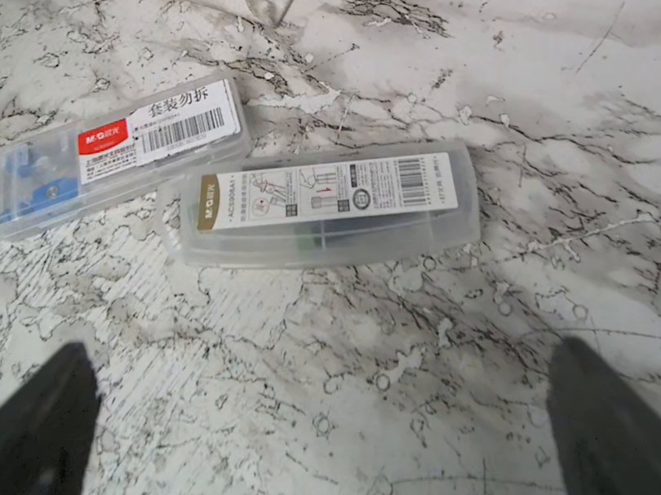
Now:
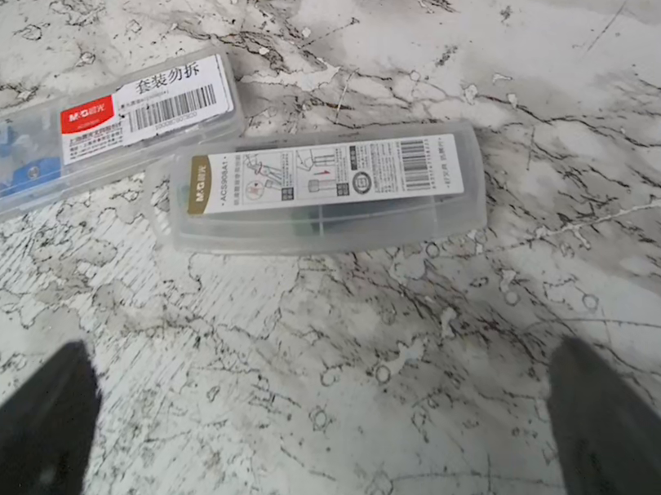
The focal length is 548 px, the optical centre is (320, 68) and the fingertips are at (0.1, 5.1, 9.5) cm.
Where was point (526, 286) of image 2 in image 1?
[519, 297]
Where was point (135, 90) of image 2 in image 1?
[148, 113]
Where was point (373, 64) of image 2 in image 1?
[372, 87]
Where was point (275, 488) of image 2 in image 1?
[280, 492]
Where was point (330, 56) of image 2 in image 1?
[331, 80]
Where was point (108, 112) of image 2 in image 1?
[123, 134]
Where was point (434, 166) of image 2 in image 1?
[430, 183]
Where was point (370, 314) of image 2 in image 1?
[370, 325]
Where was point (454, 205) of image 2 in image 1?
[449, 220]
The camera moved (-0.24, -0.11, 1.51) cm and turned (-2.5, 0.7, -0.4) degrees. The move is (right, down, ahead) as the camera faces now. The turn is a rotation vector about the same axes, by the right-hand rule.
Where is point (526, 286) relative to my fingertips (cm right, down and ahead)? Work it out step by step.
Match in image 1: (519, 297)
Lens distortion: small
Without the rotation = (519, 297) rotated by (2.5, -0.7, 0.4) degrees = (507, 270)
Parallax in x = 507 − 526 = -19 px
Pixels from centre = 507 − 320 = 187 px
Depth = (focal length × move right − pixels from centre × move ahead) / parallax = (548 × (-0.24) − 187 × 1.51) / (-19) = (-131.52 − 282.37) / (-19) = -413.89 / (-19) = 21.8 cm
Right of the camera ≈ 8.2 cm
Down from the camera ≈ 8.1 cm
From the fingertips = (right, down, depth) − fingertips = (8.2, 8.1, 21.8) − (0.1, 5.1, 9.5) = (8.1, 3.0, 12.3) cm
Would closing now pinch that exact spot? no
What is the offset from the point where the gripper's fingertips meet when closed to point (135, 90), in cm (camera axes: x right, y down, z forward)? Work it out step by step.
Match in image 1: (148, 113)
Lens distortion: small
Without the rotation = (148, 113) rotated by (2.5, -0.7, 0.4) degrees = (141, 88)
Parallax in x = 141 − 135 = 6 px, too small to triangulate
Estimated depth ≈ 25.2 cm
Right of the camera = (x − centre x) × depth / focal length = (135 − 320) × 25.2 / 548 = -8.5 cm
Down from the camera = (y − centre y) × depth / focal length = (90 − 68) × 25.2 / 548 = 1.0 cm
From the fingertips = (right, down, depth) − fingertips = (-8.5, 1.0, 25.2) − (0.1, 5.1, 9.5) = (-8.6, -4.1, 15.7) cm
Would closing now pinch that exact spot? no
